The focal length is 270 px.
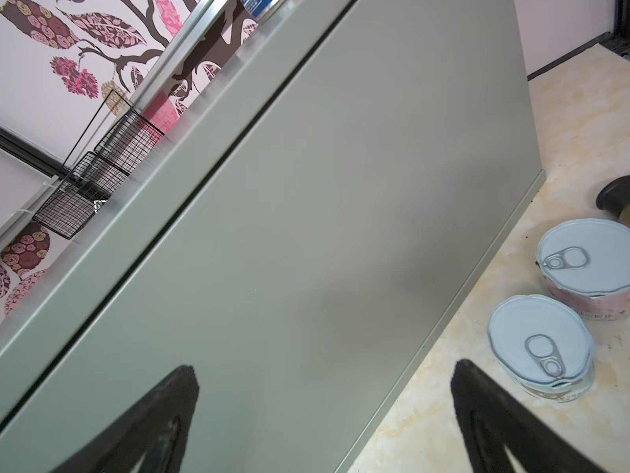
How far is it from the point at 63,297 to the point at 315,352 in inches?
6.95

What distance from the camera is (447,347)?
0.330 m

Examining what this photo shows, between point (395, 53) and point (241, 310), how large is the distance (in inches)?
7.86

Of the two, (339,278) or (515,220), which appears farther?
(515,220)

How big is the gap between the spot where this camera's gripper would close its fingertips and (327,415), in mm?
224

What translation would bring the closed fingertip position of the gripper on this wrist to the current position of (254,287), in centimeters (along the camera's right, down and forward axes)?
(-4.4, -1.4, 9.1)

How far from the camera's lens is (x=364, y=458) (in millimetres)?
329

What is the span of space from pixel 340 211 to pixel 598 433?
28.3 cm

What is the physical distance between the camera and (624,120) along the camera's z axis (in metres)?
0.324

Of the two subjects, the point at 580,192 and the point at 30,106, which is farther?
the point at 30,106

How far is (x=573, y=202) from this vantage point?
317 mm

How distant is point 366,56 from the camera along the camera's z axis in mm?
169

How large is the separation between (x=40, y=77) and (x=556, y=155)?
0.990m

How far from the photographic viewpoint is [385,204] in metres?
0.223

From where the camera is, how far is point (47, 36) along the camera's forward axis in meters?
0.522

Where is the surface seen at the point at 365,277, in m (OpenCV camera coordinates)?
(0.046, 0.034, 0.241)

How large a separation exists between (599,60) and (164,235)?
63.2 centimetres

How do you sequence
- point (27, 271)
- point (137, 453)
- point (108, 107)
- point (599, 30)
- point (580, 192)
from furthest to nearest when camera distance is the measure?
point (27, 271), point (108, 107), point (599, 30), point (580, 192), point (137, 453)

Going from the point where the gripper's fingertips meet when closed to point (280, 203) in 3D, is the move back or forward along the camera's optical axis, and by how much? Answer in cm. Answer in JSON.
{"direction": "forward", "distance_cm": 8.0}

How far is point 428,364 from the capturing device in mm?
334

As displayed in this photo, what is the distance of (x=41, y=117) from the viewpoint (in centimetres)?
65.3

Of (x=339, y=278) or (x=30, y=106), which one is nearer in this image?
(x=339, y=278)

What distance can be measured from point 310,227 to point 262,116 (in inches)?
3.02

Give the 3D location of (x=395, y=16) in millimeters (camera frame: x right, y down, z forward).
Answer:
(55, -138, 170)

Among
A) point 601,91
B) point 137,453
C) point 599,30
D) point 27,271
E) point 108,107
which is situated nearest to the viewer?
point 137,453

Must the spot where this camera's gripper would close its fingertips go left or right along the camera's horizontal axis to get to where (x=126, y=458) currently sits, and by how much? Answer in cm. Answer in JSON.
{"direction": "left", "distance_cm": 4.7}

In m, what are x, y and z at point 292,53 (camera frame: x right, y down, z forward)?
(-0.013, -0.098, 0.148)
